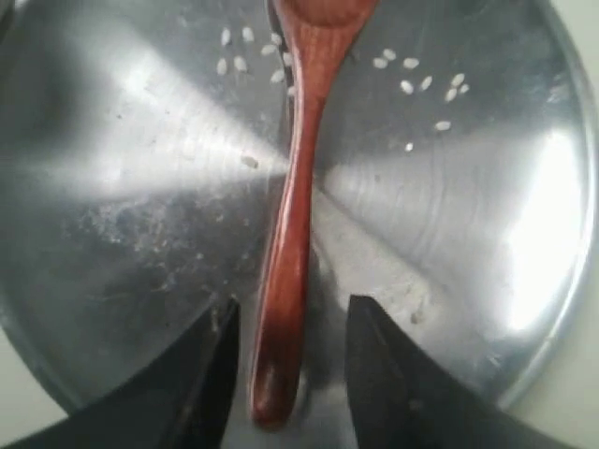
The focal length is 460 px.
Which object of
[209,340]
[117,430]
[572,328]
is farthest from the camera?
[572,328]

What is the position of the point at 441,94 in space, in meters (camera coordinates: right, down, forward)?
(0.052, -0.040, 0.168)

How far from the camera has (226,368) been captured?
0.322 feet

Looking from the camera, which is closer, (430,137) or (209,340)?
(209,340)

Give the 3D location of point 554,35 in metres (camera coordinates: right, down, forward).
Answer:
(0.088, -0.059, 0.160)

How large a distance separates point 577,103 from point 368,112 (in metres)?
0.07

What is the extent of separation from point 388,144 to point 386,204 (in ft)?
0.07

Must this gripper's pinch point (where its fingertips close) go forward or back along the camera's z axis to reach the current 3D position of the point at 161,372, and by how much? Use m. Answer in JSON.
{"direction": "back", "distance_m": 0.041}

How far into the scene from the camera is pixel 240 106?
0.16 meters

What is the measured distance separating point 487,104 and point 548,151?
0.089ft

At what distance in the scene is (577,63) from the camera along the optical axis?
16.0 cm

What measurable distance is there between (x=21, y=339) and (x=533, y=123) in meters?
0.18

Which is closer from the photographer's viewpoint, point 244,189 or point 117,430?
point 117,430

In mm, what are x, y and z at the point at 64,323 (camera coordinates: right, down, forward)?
(-70, 36, 140)

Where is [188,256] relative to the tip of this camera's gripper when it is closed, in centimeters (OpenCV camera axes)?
(-3.6, -1.5, 3.4)

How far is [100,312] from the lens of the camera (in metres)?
0.14

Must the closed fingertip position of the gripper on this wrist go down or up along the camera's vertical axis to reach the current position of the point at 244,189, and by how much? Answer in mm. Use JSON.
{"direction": "up", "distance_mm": 37}

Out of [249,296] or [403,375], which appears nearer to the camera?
[403,375]

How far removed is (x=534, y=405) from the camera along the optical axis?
167 mm

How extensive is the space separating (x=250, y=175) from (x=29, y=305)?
3.04 inches

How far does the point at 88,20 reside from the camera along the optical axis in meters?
0.15

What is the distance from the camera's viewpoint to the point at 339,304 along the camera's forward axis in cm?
15.9

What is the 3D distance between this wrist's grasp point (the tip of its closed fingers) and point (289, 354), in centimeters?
1.4

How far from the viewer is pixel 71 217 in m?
0.15

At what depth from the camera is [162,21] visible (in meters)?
0.16

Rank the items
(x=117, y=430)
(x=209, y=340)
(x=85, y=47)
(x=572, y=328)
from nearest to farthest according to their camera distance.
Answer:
1. (x=117, y=430)
2. (x=209, y=340)
3. (x=85, y=47)
4. (x=572, y=328)

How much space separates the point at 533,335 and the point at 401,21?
0.12 m
